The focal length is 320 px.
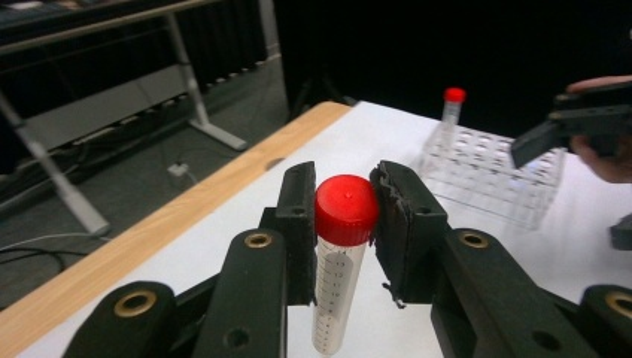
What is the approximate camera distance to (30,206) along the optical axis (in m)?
1.47

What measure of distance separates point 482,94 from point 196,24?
5.965 feet

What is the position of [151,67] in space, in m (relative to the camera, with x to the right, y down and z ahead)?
(-0.878, -0.597, 1.725)

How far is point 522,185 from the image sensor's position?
14.68 inches

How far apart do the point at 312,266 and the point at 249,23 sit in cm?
258.8

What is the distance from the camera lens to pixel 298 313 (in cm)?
32.9

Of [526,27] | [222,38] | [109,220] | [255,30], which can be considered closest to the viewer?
[526,27]

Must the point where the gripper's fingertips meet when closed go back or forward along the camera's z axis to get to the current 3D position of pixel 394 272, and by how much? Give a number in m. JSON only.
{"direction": "back", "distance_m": 0.030}

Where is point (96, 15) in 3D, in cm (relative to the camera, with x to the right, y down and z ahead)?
(-68.8, -51.4, 100.8)

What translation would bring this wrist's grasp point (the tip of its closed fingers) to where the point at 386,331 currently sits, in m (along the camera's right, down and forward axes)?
(0.058, 0.140, 0.196)

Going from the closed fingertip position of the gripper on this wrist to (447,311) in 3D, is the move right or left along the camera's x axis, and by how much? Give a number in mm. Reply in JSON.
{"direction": "right", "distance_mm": 20}

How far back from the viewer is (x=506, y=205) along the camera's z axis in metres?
0.40

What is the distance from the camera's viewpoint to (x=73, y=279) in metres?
0.40

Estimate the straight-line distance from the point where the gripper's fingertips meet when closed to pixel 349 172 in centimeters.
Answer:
39.3

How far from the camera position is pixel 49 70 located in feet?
4.69

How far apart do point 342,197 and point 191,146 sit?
1.80 m

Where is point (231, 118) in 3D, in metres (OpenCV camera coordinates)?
(-0.502, -0.366, 1.956)

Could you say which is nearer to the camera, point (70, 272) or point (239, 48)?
point (70, 272)

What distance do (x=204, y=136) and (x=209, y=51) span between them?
2.383 feet

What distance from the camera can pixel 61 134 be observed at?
4.597ft

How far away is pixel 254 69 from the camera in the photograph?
100.30 inches

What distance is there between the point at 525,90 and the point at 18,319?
42.84 inches

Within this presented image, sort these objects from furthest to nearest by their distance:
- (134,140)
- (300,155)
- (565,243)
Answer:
(134,140)
(300,155)
(565,243)

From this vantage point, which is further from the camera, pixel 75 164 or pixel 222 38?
pixel 222 38

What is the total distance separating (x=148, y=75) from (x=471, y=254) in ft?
5.97

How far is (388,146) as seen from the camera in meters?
0.55

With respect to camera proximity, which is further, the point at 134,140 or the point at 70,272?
the point at 134,140
